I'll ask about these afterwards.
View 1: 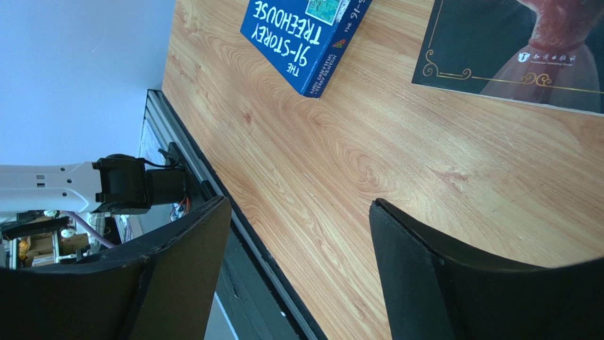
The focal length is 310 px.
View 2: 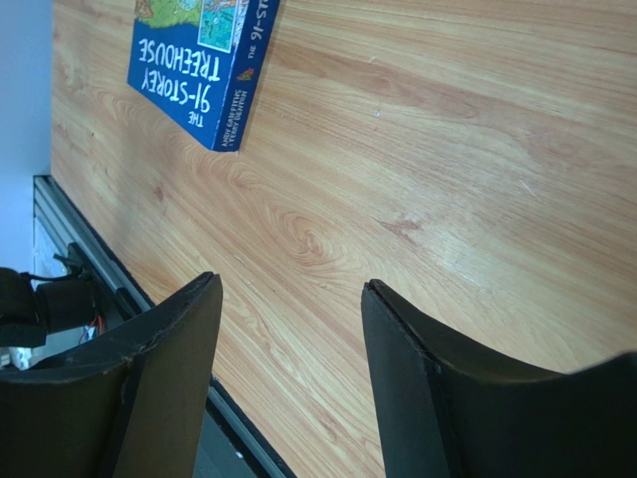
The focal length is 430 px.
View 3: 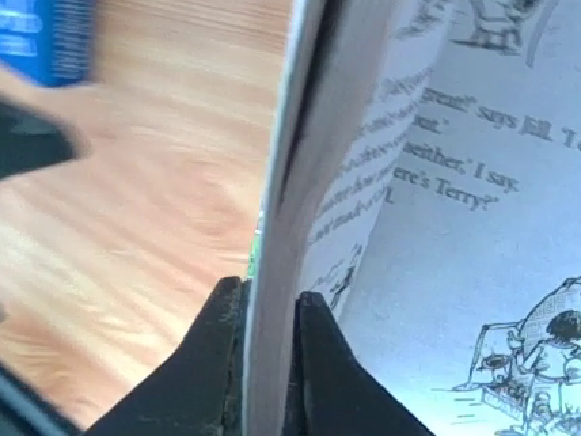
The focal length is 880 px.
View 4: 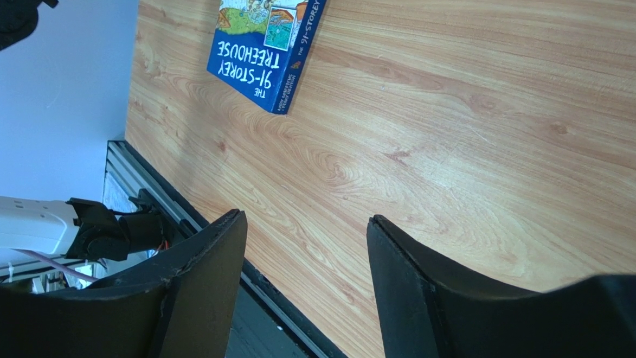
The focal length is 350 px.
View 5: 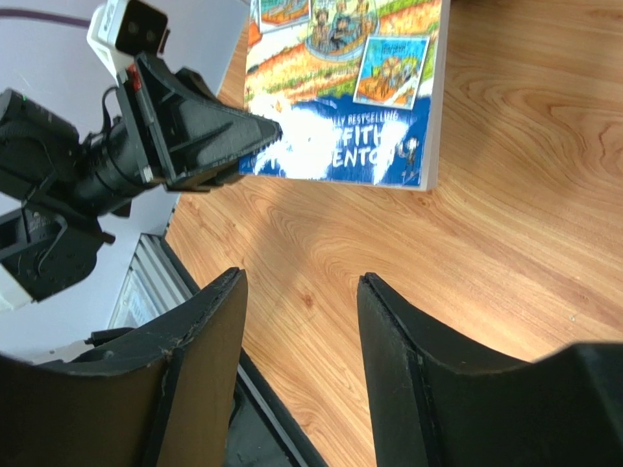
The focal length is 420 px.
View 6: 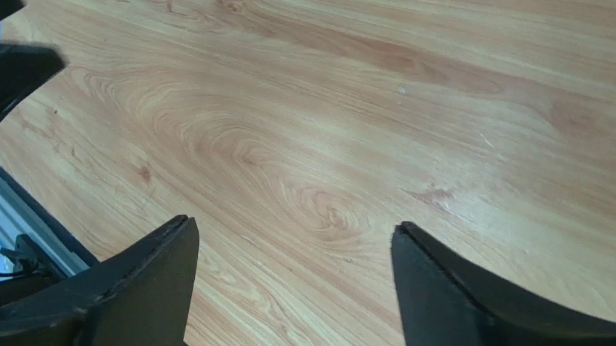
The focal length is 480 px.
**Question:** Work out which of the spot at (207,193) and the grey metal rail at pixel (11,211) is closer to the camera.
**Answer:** spot at (207,193)

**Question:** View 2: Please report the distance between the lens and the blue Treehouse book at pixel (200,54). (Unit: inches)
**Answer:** 11.0

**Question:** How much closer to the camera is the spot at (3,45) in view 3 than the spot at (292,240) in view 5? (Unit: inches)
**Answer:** 3.7

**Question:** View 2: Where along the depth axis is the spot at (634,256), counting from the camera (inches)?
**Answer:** 6.2

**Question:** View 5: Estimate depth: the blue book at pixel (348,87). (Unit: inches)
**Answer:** 9.9

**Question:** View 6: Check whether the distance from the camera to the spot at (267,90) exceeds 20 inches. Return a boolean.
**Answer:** false

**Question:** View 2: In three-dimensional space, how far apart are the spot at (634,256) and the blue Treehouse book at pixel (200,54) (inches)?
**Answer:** 10.3

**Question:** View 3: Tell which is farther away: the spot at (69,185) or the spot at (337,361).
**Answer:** spot at (69,185)

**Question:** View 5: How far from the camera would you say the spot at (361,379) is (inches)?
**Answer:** 15.7

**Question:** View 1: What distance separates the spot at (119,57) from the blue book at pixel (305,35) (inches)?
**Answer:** 21.6

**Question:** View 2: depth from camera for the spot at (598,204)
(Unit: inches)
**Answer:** 6.4

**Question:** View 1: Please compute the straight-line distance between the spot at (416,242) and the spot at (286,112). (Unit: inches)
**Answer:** 10.3

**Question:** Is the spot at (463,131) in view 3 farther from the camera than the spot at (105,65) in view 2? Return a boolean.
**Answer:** false

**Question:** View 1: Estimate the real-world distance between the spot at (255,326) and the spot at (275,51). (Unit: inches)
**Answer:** 13.3

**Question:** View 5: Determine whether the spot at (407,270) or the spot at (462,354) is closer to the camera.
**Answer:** spot at (462,354)

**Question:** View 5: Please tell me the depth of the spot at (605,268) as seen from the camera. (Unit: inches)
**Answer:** 10.8

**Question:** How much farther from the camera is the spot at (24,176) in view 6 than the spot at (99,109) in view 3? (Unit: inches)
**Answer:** 7.1

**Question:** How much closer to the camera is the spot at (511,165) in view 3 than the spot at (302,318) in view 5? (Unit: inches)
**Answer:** 8.4

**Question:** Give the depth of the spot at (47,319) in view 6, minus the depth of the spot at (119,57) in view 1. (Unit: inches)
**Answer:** -22.4

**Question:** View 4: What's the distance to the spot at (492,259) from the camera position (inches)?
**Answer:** 9.9

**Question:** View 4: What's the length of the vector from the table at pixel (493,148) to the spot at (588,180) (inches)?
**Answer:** 2.2

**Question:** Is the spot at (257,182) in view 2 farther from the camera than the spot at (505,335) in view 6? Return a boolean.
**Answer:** true

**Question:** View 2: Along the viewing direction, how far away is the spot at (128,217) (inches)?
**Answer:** 17.8

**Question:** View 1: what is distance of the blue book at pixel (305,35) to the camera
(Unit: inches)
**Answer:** 10.6

